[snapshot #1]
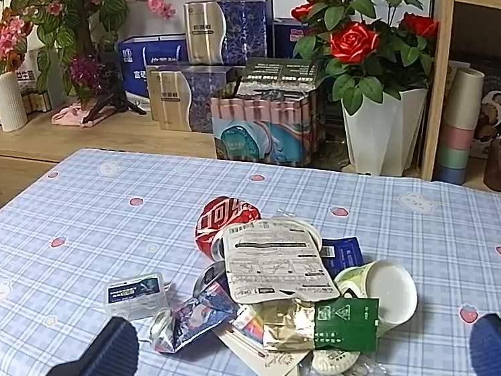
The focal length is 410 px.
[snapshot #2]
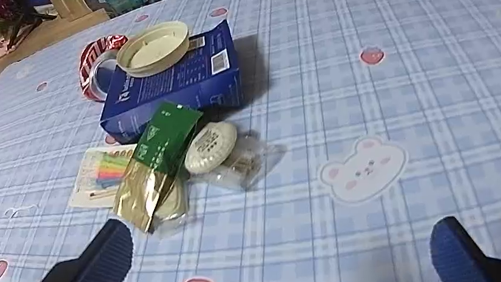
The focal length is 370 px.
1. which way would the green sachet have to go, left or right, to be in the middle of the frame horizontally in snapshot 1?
Left
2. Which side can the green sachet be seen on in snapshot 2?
Left
